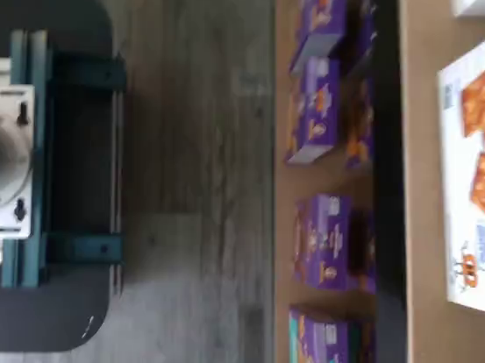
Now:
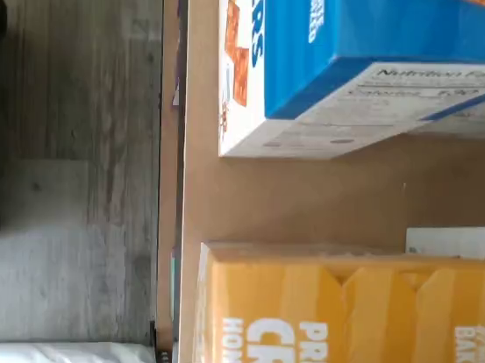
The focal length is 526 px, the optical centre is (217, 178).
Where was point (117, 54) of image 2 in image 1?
[226, 109]
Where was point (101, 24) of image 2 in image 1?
[211, 81]
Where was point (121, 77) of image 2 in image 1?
[231, 131]
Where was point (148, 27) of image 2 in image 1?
[257, 83]
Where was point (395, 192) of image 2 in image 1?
out of view
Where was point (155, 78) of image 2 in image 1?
[264, 131]
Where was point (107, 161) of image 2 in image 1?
[218, 215]
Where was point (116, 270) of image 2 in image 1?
[229, 324]
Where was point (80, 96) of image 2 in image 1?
[192, 152]
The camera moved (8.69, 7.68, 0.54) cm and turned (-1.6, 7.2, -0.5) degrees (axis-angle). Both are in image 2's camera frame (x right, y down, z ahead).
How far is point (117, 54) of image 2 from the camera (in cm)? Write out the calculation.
Match in image 1: (226, 109)
Lens distortion: small
Without the rotation = (226, 109) rotated by (1.6, -7.2, 0.5) degrees = (160, 93)
Parallax in x = 160 − 117 = 43 px
Pixels from centre = 160 − 217 = -57 px
Depth = (focal length × move right − pixels from centre × move ahead) / parallax = (526 × 8.69 − (-57) × 0.54) / 43 = (4570.94 − (-30.78)) / 43 = 4601.72 / 43 = 107.0 cm
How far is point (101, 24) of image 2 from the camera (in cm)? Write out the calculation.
Match in image 1: (211, 81)
Lens distortion: small
Without the rotation = (211, 81) rotated by (1.6, -7.2, 0.5) degrees = (145, 64)
Parallax in x = 145 − 101 = 44 px
Pixels from centre = 145 − 217 = -72 px
Depth = (focal length × move right − pixels from centre × move ahead) / parallax = (526 × 8.69 − (-72) × 0.54) / 44 = (4570.94 − (-38.88)) / 44 = 4609.82 / 44 = 104.8 cm
